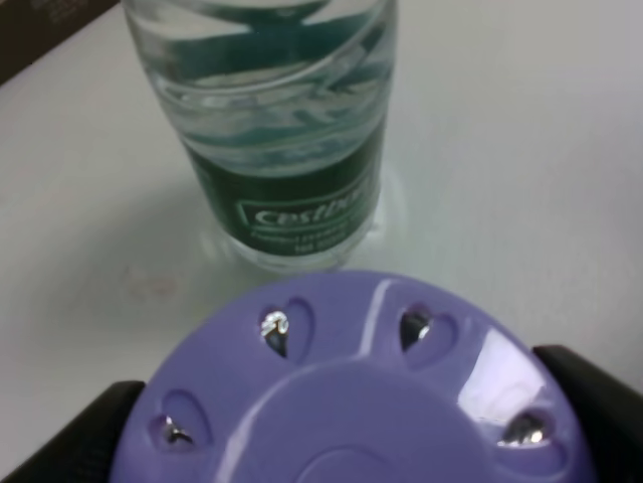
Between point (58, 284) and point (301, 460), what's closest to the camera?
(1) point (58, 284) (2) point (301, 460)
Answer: (2)
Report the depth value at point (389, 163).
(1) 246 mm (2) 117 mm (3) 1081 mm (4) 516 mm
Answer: (1)
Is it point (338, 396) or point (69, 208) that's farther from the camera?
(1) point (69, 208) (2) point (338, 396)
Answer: (1)
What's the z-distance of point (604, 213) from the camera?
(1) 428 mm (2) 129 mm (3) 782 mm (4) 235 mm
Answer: (4)
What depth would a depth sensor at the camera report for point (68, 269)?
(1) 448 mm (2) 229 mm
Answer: (2)
